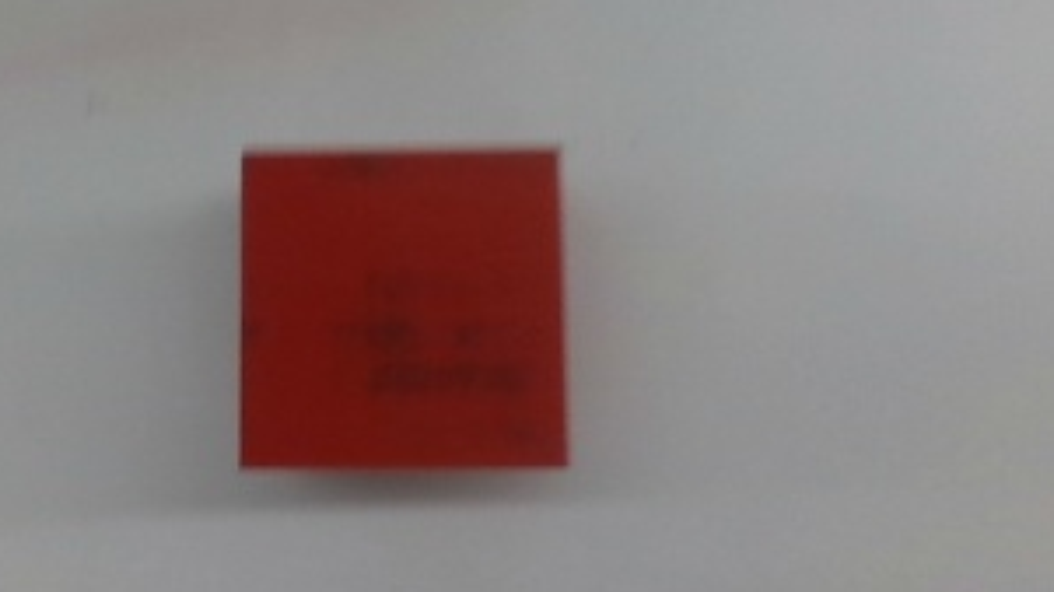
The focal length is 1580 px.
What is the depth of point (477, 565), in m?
0.288
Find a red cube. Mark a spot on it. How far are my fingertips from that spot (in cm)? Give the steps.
Where the fingertips would meet: at (512, 534), depth ≈ 11.9 cm
Red cube: at (404, 310), depth ≈ 25.8 cm
Ahead = object depth − fingertip depth = 25.8 − 11.9 = 13.9 cm
Right of the fingertips ≈ -1.0 cm
Down from the fingertips ≈ 0.1 cm
Total distance = √(ahead² + right² + down²) = √(13.9² + (-1.0)² + 0.1²) = 13.9 cm
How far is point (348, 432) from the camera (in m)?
0.259
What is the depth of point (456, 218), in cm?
25.9
